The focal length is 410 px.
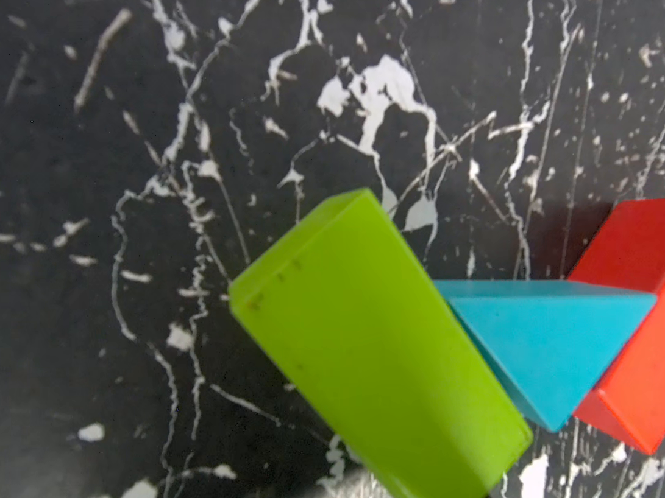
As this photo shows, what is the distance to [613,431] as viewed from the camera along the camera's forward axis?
9.2 centimetres

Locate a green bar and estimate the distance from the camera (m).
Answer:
[376, 362], 0.066 m

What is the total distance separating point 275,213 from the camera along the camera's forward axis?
9.3cm

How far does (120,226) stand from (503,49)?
0.099m

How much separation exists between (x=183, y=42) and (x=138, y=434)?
75 mm

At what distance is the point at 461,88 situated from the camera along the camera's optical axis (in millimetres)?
103

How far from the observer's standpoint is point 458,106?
103 millimetres

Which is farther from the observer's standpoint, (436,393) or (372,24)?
(372,24)

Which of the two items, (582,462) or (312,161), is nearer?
(312,161)

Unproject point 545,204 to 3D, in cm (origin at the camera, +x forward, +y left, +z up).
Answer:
(11.2, -6.1, 1.2)

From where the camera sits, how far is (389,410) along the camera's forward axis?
67 mm

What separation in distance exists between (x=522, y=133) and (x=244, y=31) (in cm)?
7.3

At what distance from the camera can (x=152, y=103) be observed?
0.086 meters

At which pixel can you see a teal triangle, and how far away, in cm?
(550, 349), 7.8 cm

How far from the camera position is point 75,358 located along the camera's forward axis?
8.4 centimetres

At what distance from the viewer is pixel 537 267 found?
0.112m

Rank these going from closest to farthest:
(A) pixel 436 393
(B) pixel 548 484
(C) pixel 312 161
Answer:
1. (A) pixel 436 393
2. (C) pixel 312 161
3. (B) pixel 548 484

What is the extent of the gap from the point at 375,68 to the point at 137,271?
66 millimetres

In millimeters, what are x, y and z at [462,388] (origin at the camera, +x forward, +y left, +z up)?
(70, -23, -23)
